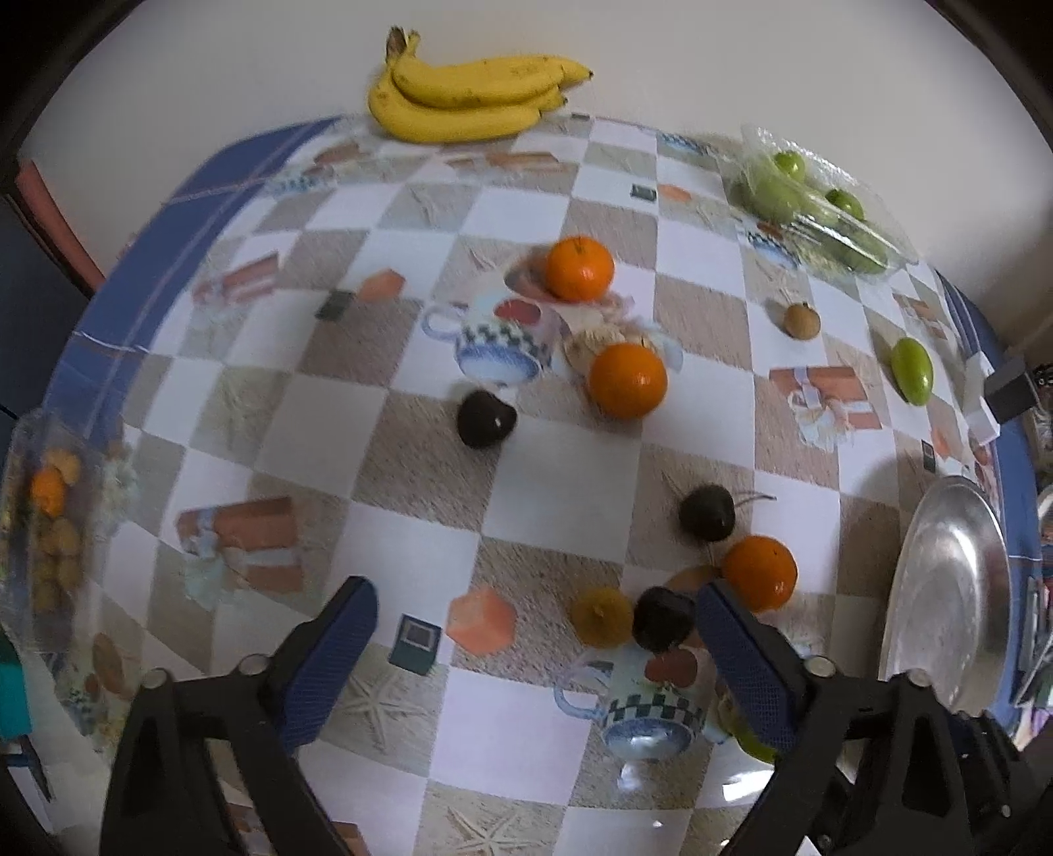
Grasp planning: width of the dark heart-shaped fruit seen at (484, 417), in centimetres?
roughly 2.5 centimetres
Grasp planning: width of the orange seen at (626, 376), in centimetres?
roughly 3.7 centimetres
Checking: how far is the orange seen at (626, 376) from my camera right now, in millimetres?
roughly 175 millimetres
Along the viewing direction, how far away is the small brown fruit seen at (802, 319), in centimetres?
roughly 20.9 centimetres
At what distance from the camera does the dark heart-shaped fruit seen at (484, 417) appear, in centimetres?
roughly 17.8 centimetres
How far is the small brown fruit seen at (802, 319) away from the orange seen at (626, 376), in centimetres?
roughly 14.8 centimetres
